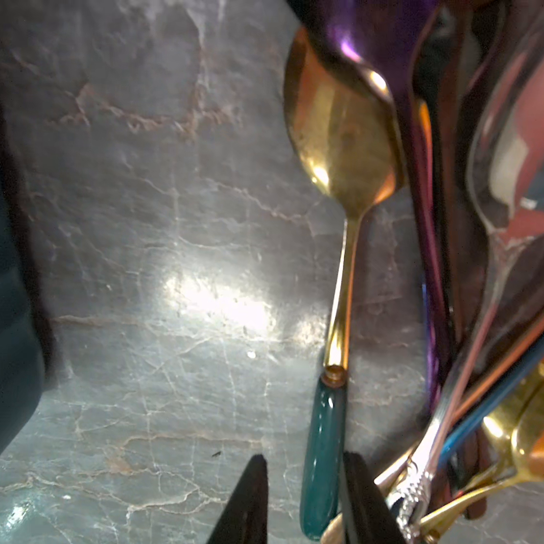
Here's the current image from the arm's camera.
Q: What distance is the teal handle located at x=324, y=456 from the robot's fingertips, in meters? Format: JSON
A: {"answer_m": 0.031}
